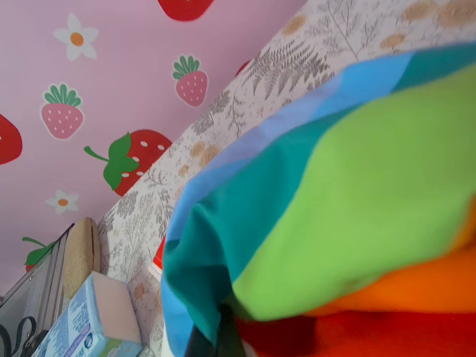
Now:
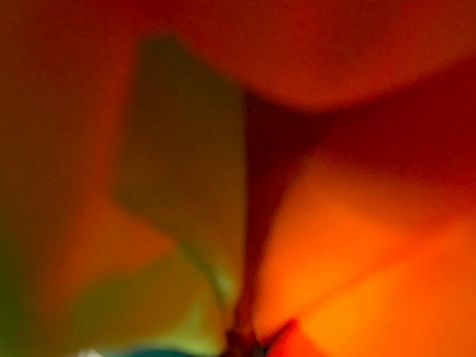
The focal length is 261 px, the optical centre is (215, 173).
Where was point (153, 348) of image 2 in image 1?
moved
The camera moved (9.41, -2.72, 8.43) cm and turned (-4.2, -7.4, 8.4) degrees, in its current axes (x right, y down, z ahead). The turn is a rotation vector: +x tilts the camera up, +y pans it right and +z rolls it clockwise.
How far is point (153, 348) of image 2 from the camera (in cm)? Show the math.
Same point in image 1: it moved, so can't triangulate
Depth by eye ≈ 6.6 cm
